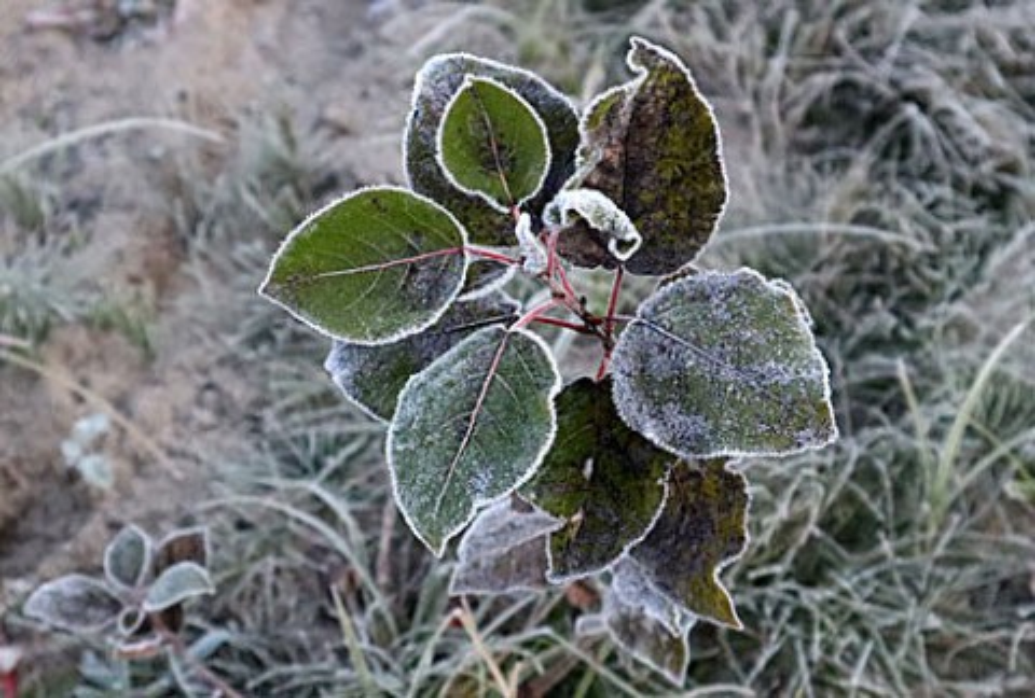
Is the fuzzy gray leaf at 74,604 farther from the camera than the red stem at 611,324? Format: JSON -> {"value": true}
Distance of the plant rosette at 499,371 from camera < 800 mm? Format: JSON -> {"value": true}
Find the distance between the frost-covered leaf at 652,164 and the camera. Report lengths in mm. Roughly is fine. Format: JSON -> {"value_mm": 464}
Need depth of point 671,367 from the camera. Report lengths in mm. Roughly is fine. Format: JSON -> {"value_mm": 466}
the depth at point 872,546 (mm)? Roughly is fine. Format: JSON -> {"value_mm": 742}
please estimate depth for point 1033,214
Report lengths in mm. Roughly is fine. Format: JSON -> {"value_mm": 858}
